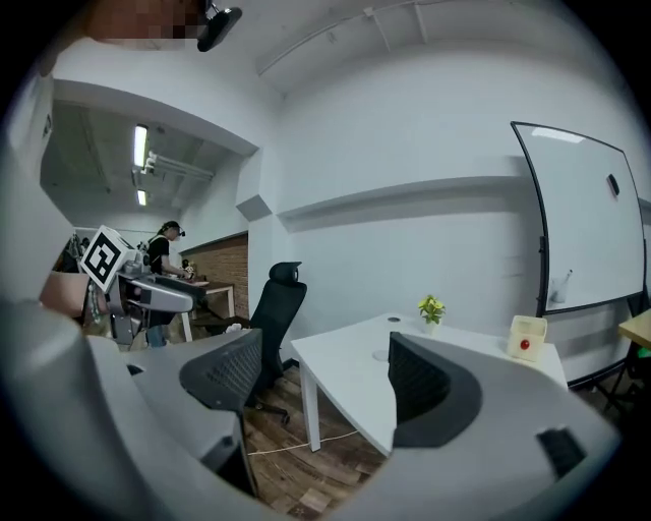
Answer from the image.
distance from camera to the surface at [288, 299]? approx. 946 mm
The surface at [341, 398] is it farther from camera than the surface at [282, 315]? no
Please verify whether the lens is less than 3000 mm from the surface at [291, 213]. yes
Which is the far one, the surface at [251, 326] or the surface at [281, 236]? the surface at [281, 236]
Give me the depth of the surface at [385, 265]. approx. 969 mm
